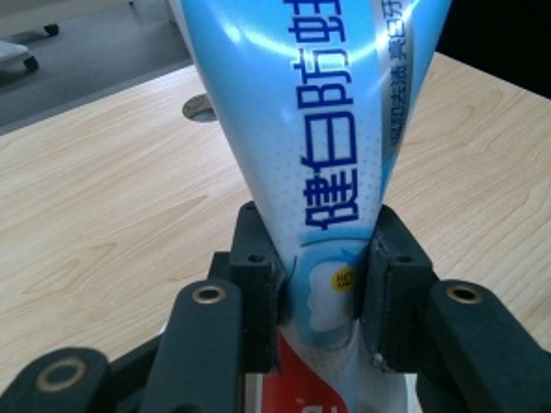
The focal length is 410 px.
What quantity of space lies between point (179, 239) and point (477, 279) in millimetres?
191

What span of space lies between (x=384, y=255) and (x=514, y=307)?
0.195 m

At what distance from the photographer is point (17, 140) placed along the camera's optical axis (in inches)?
14.29

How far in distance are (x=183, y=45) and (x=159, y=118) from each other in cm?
170.4

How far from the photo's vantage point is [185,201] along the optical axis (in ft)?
0.986

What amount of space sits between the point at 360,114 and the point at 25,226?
29.3 cm

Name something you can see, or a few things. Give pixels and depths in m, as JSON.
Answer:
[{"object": "tube", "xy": [315, 105], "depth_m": 0.074}]

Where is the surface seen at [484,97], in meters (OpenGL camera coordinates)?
(0.195, 0.101, -0.376)

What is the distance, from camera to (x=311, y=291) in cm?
8.7

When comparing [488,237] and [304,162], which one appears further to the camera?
[488,237]

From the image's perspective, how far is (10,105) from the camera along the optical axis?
1.607m

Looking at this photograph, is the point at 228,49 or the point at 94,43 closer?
the point at 228,49

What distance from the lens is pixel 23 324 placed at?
0.235 m

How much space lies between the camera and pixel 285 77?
72 millimetres

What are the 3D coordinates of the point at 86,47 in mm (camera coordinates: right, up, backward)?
(-912, 768, -1935)

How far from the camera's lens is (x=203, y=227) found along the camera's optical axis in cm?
28.2

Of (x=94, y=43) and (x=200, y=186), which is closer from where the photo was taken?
(x=200, y=186)

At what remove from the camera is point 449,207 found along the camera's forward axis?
283 millimetres
